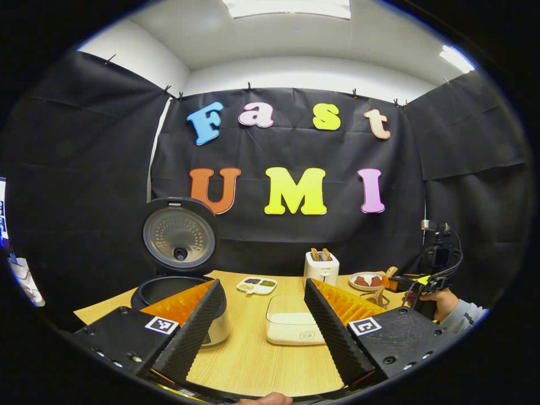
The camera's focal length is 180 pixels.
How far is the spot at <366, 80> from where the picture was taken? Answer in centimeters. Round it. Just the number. 104
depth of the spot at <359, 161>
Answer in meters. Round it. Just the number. 0.92
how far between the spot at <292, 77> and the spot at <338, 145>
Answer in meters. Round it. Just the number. 0.73
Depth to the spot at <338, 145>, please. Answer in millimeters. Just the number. 940
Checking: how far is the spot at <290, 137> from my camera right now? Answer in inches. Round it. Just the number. 38
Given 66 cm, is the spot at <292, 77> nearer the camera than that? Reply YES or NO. NO
